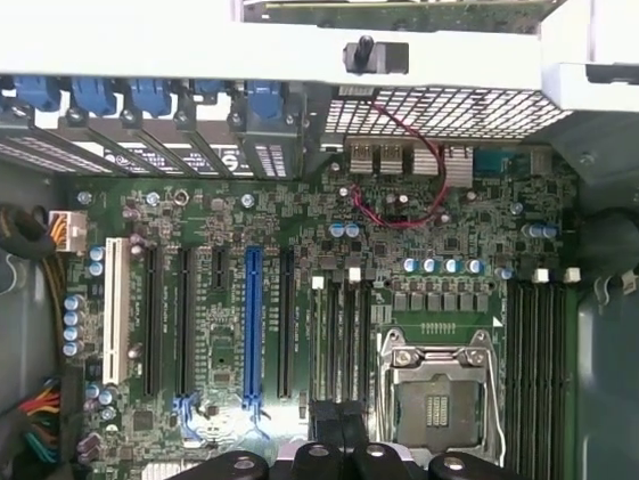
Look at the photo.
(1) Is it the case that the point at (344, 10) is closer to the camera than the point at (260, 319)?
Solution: yes
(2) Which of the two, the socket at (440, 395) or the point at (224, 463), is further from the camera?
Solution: socket at (440, 395)
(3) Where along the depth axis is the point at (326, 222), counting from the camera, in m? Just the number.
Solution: 0.287
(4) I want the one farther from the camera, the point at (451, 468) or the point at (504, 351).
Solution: point at (504, 351)
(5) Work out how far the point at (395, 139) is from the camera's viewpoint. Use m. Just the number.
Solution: 0.257
